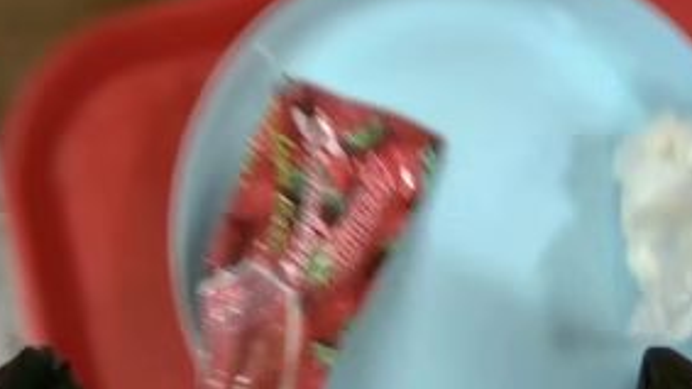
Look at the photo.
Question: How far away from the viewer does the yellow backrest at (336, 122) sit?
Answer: not visible

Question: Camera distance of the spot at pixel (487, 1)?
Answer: ~255 millimeters

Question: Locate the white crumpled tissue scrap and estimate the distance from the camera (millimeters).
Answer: (668, 228), 260 millimeters

